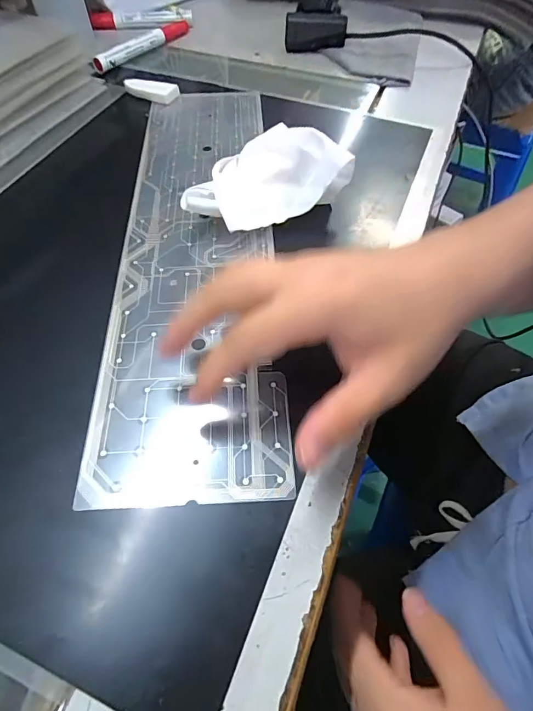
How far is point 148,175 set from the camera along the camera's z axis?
354 millimetres

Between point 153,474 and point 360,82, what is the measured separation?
1.509ft

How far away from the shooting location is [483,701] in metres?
0.205

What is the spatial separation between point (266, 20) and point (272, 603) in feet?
2.257

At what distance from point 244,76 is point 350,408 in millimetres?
444

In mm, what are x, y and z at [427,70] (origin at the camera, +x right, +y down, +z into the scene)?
(183, -324, 467)

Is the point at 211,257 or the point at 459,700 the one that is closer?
the point at 459,700

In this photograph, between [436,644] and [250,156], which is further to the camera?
[250,156]

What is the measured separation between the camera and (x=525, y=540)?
0.310m

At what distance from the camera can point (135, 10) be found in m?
0.529

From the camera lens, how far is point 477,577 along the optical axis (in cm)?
32.9

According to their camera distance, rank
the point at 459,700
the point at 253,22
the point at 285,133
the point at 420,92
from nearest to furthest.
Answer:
the point at 459,700 → the point at 285,133 → the point at 420,92 → the point at 253,22

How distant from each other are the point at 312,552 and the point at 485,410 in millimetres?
334

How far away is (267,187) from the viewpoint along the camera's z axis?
0.991 feet

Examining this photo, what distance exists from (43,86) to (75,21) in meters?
0.194

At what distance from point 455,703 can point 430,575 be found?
163 millimetres

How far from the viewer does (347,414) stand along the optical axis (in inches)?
7.24

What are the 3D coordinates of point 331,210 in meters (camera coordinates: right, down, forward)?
(0.052, -0.116, 0.331)

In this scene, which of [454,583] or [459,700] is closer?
[459,700]

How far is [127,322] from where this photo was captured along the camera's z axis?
0.878 ft

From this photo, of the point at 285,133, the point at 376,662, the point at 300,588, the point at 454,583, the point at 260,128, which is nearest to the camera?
the point at 300,588

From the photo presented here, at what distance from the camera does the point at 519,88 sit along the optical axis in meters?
1.066

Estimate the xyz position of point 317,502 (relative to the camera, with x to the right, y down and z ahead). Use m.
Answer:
(0.026, 0.074, 0.207)
